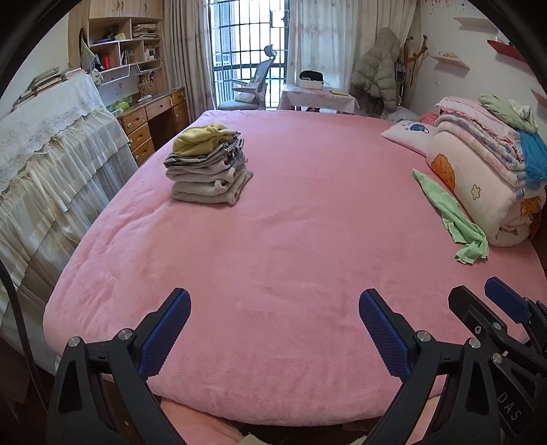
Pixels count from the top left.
Query: distance camera the small table located at (318, 96)
Result: 61.2 inches
Query: distance camera the pink bed located at (291, 246)
Result: 20.9 inches
Query: distance camera the loose light green garment located at (451, 219)
Result: 22.8 inches
Query: distance camera the chair located at (253, 89)
Result: 65.5 inches
Query: distance camera the pillow located at (410, 135)
Result: 39.0 inches
Query: distance camera point (304, 274)
Result: 18.6 inches
Query: How far back from the lens is point (319, 118)?
Result: 51.2 inches
